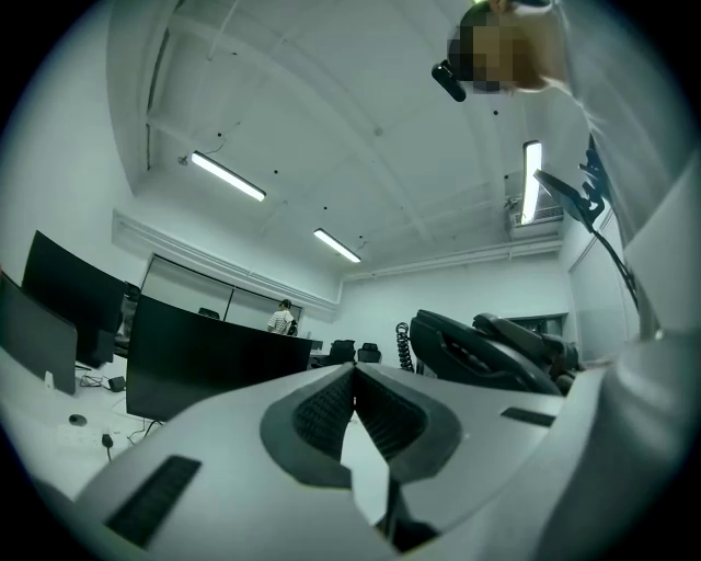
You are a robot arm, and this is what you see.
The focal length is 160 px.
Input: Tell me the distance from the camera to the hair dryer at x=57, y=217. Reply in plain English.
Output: No hair dryer in view, so I can't say.
